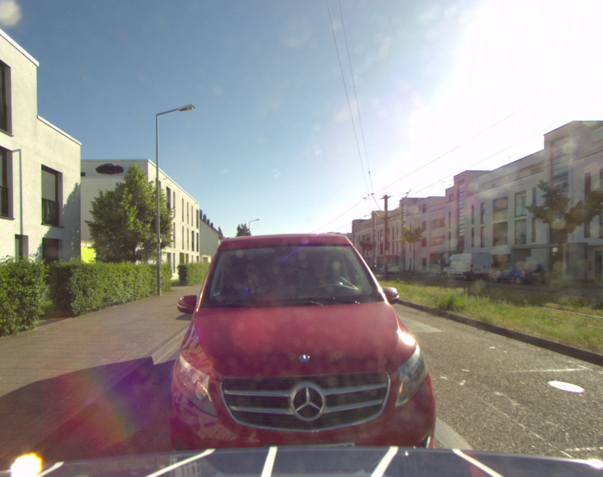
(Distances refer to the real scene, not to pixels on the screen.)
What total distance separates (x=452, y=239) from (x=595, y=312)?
41.3m

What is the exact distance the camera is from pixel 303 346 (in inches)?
96.2

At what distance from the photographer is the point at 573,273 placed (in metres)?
28.2

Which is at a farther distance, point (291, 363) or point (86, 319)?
point (86, 319)

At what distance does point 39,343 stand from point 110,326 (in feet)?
6.58

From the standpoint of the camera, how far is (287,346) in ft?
7.91

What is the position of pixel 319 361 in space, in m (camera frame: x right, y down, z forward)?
(0.10, 0.80, 2.25)

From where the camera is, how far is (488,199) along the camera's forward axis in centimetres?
4355

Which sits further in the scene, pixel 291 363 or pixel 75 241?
pixel 75 241

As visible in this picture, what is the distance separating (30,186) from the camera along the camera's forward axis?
494 inches

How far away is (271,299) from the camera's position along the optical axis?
556 cm

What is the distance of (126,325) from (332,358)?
8.16m

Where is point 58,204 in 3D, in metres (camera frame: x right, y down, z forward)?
(-10.39, -1.41, 14.51)

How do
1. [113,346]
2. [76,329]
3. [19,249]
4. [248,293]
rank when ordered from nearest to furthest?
1. [248,293]
2. [113,346]
3. [76,329]
4. [19,249]

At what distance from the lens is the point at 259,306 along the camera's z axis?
411cm

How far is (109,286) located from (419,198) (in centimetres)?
6183

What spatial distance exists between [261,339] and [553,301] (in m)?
15.9

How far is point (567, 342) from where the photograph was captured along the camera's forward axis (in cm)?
610

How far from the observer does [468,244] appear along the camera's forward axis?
47.1 metres

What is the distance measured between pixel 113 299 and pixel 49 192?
632cm

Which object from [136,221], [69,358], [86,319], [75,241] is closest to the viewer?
[69,358]

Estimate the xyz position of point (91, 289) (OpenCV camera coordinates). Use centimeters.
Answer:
(-614, 148, 979)

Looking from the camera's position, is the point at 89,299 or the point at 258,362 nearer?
the point at 258,362
